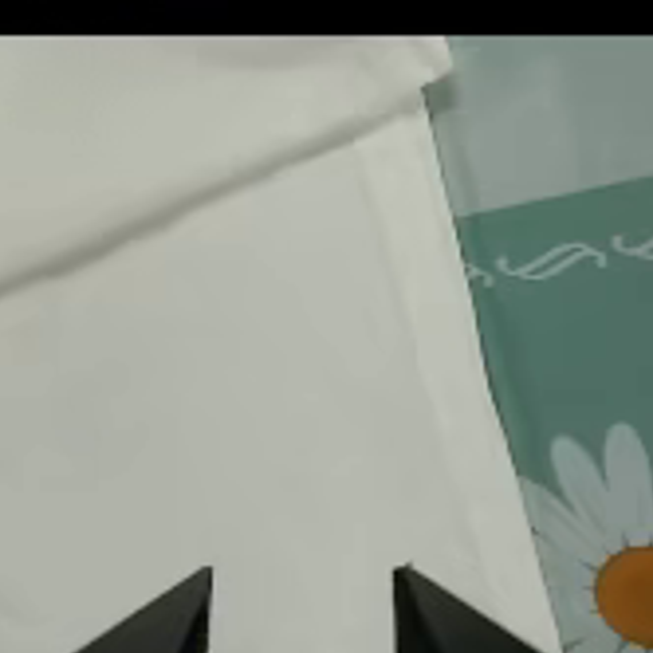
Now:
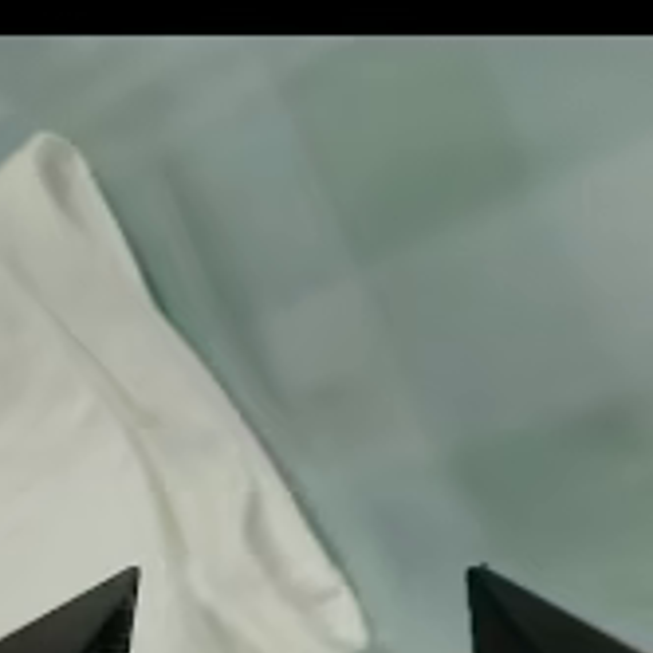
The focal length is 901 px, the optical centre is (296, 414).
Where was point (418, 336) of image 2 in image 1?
out of view
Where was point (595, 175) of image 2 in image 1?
out of view
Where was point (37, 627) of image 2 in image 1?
on the gripper
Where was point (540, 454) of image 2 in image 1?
out of view
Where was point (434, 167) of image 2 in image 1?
out of view
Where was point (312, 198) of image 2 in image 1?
out of view
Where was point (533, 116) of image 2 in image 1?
out of view
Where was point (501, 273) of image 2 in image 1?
out of view
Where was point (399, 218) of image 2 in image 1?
out of view
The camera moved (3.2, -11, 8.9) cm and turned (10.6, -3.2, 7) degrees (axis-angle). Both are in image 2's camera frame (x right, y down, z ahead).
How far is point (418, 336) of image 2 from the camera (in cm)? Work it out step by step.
In image 1: out of view, so can't triangulate
Depth ≈ 19.0 cm
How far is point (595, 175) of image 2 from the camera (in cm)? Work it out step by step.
In image 1: out of view, so can't triangulate
Depth ≈ 16.7 cm
